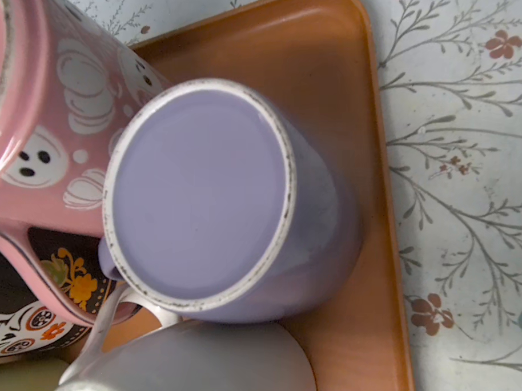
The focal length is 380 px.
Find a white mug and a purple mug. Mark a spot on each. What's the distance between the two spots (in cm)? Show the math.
White mug: pixel (202, 384), depth ≈ 12.9 cm
Purple mug: pixel (229, 210), depth ≈ 12.4 cm
Difference in the image plane ≈ 5.5 cm
Depth difference = 12.9 − 12.4 = 0.5 cm
Straight-line distance = √(difference in the image plane² + depth difference²) = √(5.5² + 0.5²) = 5.5 cm
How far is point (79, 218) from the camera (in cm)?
15.9
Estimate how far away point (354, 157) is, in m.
0.199
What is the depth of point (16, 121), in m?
0.118
